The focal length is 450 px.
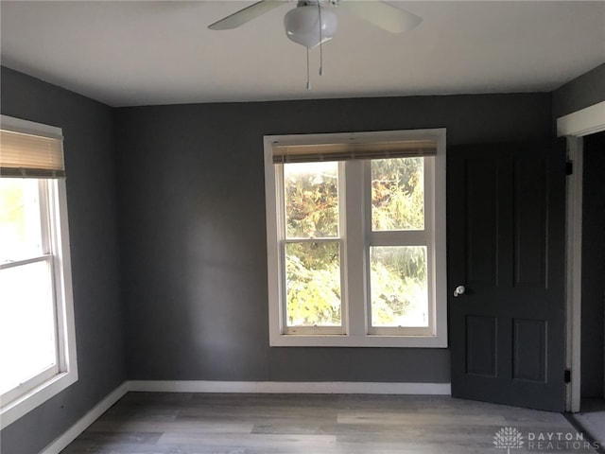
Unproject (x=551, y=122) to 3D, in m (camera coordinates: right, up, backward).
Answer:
(1.85, 0.77, -3.33)

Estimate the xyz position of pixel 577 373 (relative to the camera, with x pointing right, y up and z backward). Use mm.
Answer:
(1951, -1038, -3189)

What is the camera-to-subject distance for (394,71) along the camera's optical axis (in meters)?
2.75

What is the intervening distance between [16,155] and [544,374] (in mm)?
3667

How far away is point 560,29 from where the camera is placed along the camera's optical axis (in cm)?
209

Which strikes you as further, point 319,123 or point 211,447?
point 319,123

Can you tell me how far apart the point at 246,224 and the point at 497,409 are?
2315mm

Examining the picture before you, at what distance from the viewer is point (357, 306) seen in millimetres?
3516

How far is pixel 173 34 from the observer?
2070mm

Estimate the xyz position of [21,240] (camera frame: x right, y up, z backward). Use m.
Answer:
(-1.65, -0.08, -2.63)

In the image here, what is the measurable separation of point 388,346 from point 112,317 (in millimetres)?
2178

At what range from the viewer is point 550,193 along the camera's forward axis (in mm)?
3109

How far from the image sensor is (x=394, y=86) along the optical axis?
3121 mm

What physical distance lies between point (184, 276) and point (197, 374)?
2.67ft

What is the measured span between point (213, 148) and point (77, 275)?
4.42 feet

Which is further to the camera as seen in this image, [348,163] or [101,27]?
[348,163]

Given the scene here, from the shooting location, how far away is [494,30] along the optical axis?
2088 millimetres

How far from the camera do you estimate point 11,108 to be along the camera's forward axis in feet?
8.13

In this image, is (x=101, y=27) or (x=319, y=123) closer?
(x=101, y=27)

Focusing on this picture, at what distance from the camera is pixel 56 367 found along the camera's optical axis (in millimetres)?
2887

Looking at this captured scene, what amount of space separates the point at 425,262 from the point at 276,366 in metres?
1.46

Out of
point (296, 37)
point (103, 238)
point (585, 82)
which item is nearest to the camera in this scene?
point (296, 37)

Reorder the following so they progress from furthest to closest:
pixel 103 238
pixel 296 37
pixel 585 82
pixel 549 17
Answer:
pixel 103 238 → pixel 585 82 → pixel 549 17 → pixel 296 37
